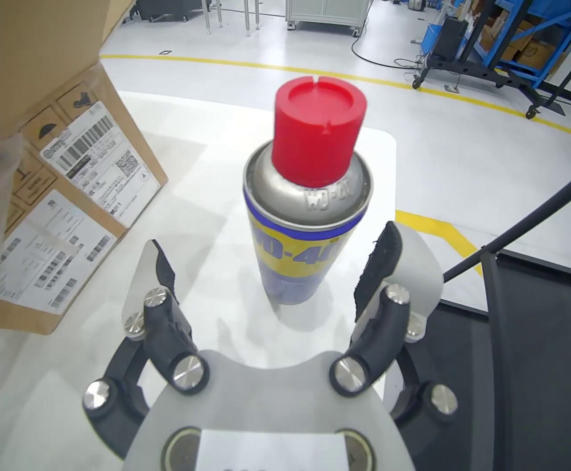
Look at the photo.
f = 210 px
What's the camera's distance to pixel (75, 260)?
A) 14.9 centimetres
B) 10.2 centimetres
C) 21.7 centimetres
C
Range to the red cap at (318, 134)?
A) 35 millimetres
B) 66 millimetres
B
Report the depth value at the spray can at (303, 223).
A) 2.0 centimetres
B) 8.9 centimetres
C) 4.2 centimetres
B
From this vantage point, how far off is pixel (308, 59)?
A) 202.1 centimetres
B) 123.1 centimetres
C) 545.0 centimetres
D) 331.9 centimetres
A
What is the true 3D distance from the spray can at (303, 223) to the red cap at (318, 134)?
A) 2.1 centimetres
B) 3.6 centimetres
B
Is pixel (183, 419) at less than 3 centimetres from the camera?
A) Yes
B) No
B
